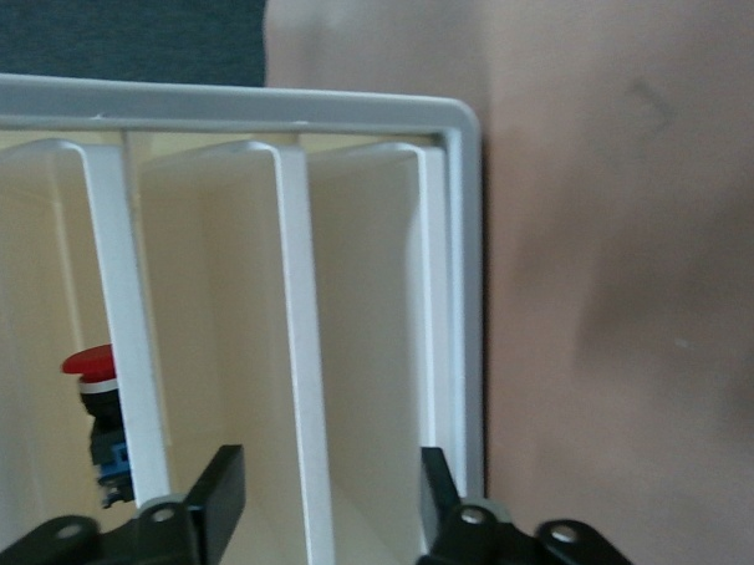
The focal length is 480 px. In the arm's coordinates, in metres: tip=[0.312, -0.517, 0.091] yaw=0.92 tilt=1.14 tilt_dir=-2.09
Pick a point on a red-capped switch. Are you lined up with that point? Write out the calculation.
Red-capped switch: at (92, 398)
Spot straight below the gripper: (547, 426)
Error right in the picture: about -0.113 m
Error up in the picture: about 0.005 m
Picture right, in the arm's axes = (cos(yaw), sin(yaw)) = (cos(0.92), sin(0.92)) = (0.606, 0.796)
Picture up, in the arm's axes = (-sin(yaw), cos(yaw)) = (-0.796, 0.606)
Move = error right * picture right + error up * picture up = -0.113 * (0.606, 0.796) + 0.005 * (-0.796, 0.606) = (-0.072, -0.087) m
New position = tip + move = (0.312, -0.517) + (-0.072, -0.087) = (0.240, -0.604) m
Length of the move = sqrt((-0.072)^2 + (-0.087)^2) = 0.113 m
Lined up (within 0.02 m)? 0.113 >= 0.02, so no
